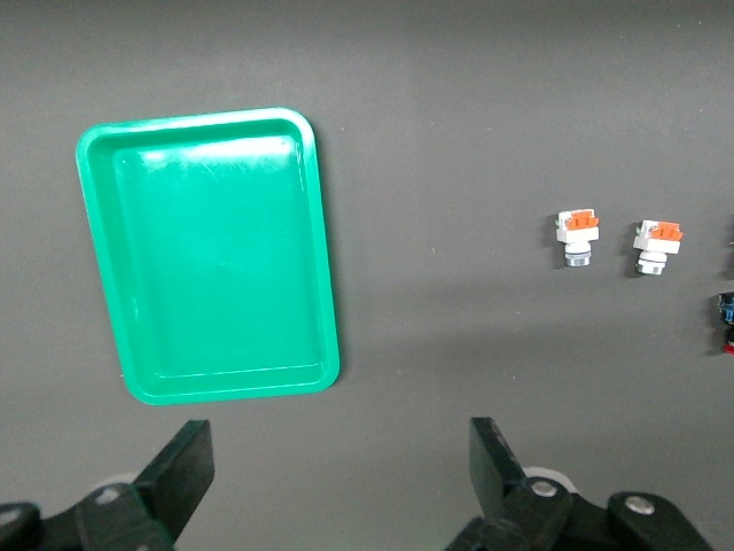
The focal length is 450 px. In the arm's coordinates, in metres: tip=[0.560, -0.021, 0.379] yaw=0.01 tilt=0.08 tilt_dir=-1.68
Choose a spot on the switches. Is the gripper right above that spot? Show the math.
Switches: pixel (577, 235)
Spot straight below the gripper: (365, 277)
Error right in the image ≈ 0.241 m
Error up in the image ≈ 0.049 m
Image right, in the arm's axes = (cos(yaw), sin(yaw)) = (cos(0.01), sin(0.01)) = (1.000, 0.010)
Image up, in the arm's axes = (-sin(yaw), cos(yaw)) = (-0.010, 1.000)
Move = error right × image right + error up × image up = 0.241 × (1.000, 0.010) + 0.049 × (-0.010, 1.000) = (0.241, 0.051) m
Target = tip + move = (0.560, -0.021) + (0.241, 0.051) = (0.801, 0.030) m
Distance to move = √(0.241² + 0.051²) = 0.246 m
Lined up (within 0.02 m)? 0.246 ≥ 0.02, so no
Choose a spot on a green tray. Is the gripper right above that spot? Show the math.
Green tray: pixel (211, 253)
Spot straight below the gripper: (365, 277)
Error right in the image ≈ -0.184 m
Error up in the image ≈ 0.035 m
Image right, in the arm's axes = (cos(yaw), sin(yaw)) = (cos(0.01), sin(0.01)) = (1.000, 0.010)
Image up, in the arm's axes = (-sin(yaw), cos(yaw)) = (-0.010, 1.000)
Move = error right × image right + error up × image up = -0.184 × (1.000, 0.010) + 0.035 × (-0.010, 1.000) = (-0.184, 0.033) m
Target = tip + move = (0.560, -0.021) + (-0.184, 0.033) = (0.376, 0.012) m
Distance to move = √((-0.184)² + 0.033²) = 0.187 m
Lined up (within 0.02 m)? 0.187 ≥ 0.02, so no
